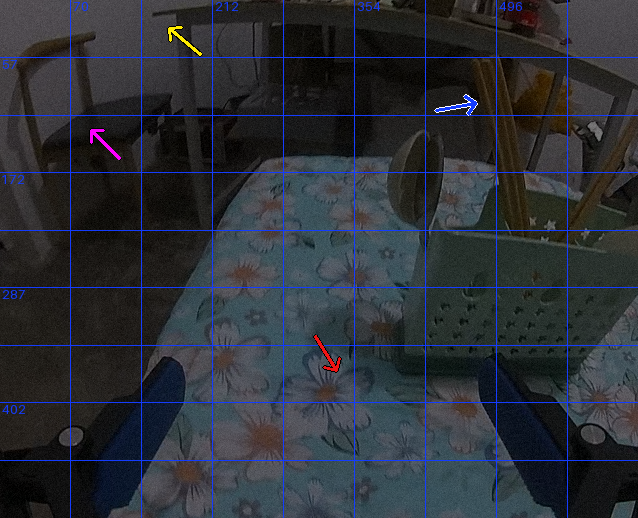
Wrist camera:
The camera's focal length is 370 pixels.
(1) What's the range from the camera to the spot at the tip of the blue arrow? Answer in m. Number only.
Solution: 1.214
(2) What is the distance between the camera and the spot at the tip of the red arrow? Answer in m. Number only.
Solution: 0.273
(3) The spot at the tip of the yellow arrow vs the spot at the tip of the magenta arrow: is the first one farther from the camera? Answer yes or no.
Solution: Yes
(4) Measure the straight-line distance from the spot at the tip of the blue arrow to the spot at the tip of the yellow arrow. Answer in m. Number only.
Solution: 1.371
